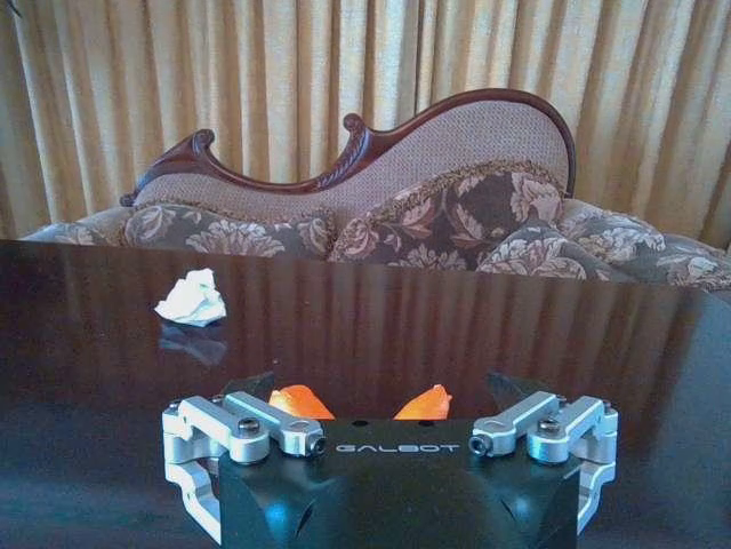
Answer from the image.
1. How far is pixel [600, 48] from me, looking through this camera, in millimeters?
1941 millimeters
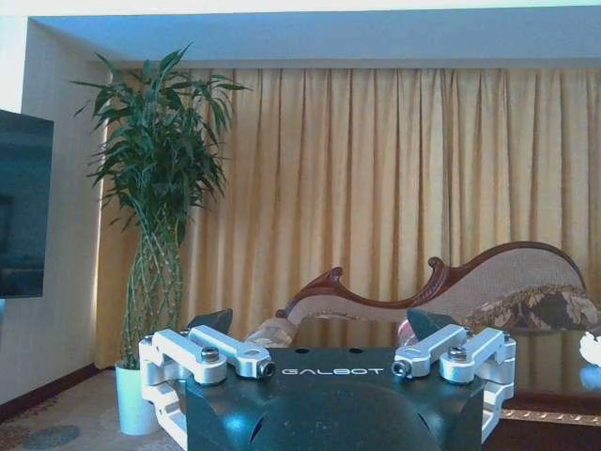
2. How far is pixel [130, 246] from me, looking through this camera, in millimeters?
2825 millimeters
